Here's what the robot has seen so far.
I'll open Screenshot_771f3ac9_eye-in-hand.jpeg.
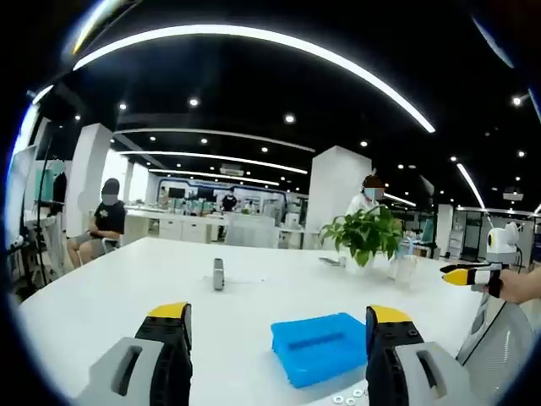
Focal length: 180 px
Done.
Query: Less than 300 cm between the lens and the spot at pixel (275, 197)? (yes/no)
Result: no
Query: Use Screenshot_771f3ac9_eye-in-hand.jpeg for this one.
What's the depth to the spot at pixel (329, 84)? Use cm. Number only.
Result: 177.3
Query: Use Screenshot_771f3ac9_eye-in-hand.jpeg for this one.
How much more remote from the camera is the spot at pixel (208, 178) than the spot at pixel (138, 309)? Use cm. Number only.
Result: 497.6
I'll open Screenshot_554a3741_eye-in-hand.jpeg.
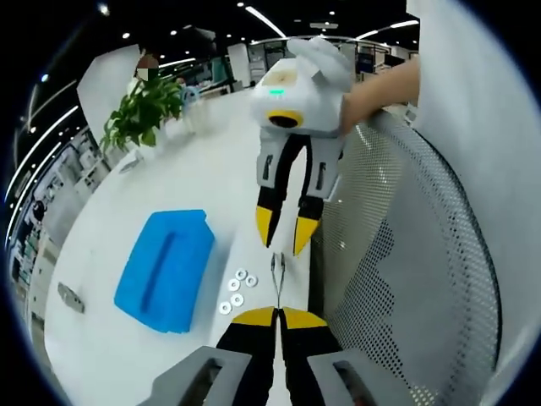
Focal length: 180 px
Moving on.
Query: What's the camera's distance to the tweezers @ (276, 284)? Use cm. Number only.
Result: 20.8
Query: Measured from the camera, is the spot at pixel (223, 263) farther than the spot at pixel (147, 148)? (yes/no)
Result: no
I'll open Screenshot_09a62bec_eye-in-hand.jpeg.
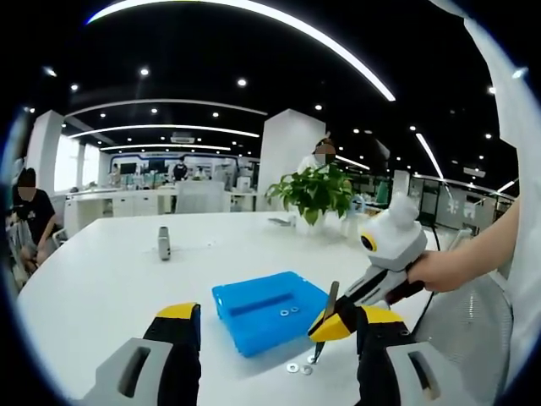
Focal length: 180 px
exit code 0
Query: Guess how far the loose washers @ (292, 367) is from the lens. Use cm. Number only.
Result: 17.7
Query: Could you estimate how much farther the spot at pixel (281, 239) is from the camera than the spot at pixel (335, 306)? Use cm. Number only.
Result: 52.0
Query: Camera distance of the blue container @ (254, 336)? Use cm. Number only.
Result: 18.0
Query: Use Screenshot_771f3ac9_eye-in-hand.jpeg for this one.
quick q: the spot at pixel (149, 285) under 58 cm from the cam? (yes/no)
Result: yes
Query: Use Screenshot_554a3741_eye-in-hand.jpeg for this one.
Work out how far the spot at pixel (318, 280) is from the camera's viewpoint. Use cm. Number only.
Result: 23.2
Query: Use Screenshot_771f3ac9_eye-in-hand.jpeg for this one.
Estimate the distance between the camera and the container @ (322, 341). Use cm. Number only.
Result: 28.6
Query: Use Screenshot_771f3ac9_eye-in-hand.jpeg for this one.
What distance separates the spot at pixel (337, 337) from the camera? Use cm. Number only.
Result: 30.1
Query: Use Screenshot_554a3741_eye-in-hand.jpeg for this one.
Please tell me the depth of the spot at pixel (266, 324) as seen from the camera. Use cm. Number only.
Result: 8.2
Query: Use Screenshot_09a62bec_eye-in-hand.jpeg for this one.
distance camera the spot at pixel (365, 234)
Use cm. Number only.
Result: 19.4
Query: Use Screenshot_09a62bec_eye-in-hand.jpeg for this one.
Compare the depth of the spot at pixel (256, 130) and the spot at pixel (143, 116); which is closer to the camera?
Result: spot at pixel (143, 116)
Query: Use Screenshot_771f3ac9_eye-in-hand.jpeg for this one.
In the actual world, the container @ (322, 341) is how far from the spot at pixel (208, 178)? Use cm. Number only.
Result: 570.3
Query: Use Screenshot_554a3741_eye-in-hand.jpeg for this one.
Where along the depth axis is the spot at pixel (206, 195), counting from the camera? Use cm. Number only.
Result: 33.9
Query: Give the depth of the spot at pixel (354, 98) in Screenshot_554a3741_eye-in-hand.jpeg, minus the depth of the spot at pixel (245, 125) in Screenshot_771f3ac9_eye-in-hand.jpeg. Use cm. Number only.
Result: -292.8
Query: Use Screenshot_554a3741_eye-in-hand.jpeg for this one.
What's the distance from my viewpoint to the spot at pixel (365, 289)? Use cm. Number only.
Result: 18.0
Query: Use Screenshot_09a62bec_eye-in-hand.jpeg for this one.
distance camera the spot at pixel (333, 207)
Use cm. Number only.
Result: 73.9
